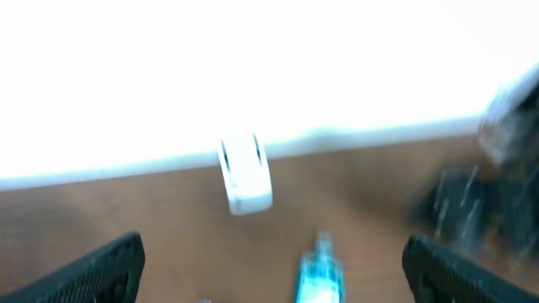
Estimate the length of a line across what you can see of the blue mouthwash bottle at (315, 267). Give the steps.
Actual size ~ 8.0 cm
Opposite edges: (299, 267), (342, 267)
Apparent size = 342 - 299 = 43 px
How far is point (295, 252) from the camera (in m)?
0.51
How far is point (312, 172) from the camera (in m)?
0.66
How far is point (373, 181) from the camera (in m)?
0.65
